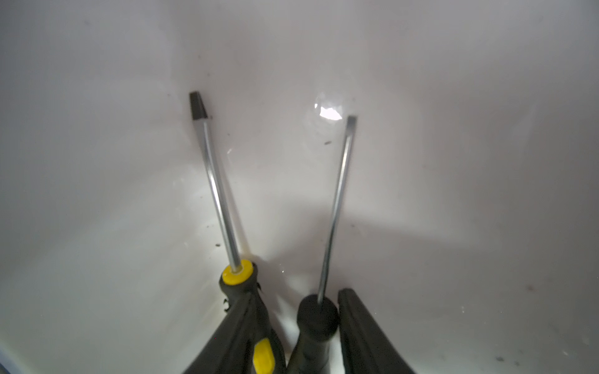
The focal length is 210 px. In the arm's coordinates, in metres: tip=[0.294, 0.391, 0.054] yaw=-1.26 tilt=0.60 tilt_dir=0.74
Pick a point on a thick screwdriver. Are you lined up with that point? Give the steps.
Thick screwdriver: at (317, 312)
Where the gripper would land if it went straight down: (298, 301)
Gap right in the image ≈ 0.009 m
Gap up in the image ≈ -0.003 m
Image right, in the arm's axes = (cos(yaw), sin(yaw)) = (cos(-1.26), sin(-1.26)) = (0.306, -0.952)
Image up, in the arm's axes = (-sin(yaw), cos(yaw)) = (0.952, 0.306)
Move = gap right * image right + gap up * image up = 0.009 * (0.306, -0.952) + (-0.003) * (0.952, 0.306) = (0.000, -0.009) m
Goal = tip + move = (0.294, 0.391) + (0.000, -0.009) = (0.294, 0.382) m
Distance to move = sqrt(0.000^2 + (-0.009)^2) = 0.009 m
Lined up (within 0.02 m)? 0.009 < 0.02, so yes
